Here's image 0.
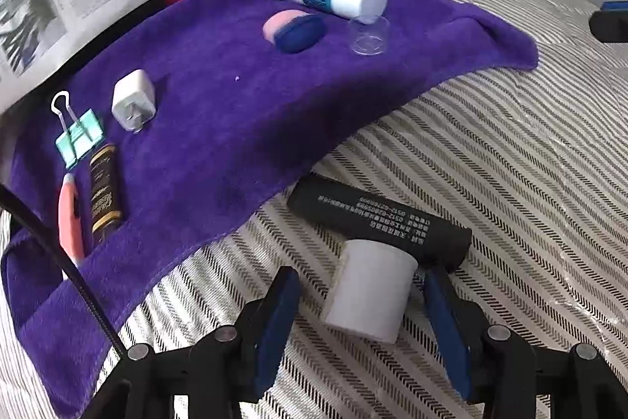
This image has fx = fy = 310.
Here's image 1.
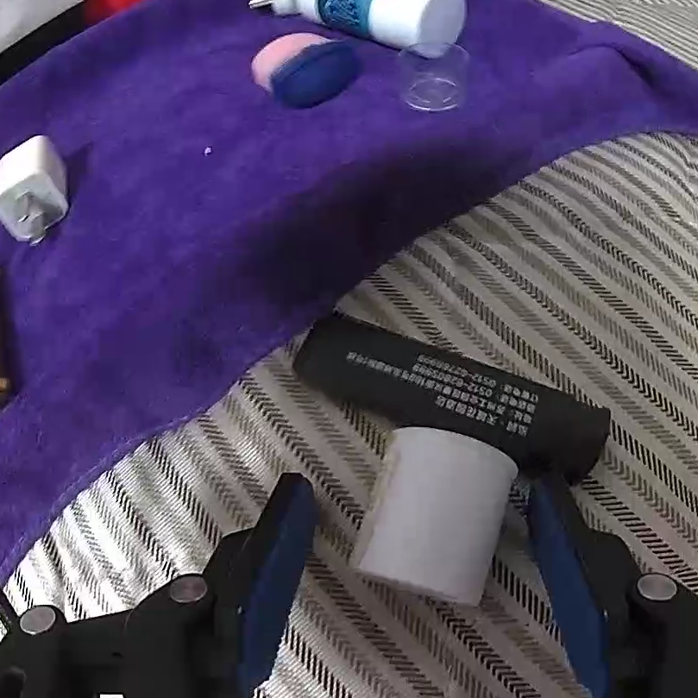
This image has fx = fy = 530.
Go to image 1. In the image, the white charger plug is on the left.
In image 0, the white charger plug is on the left.
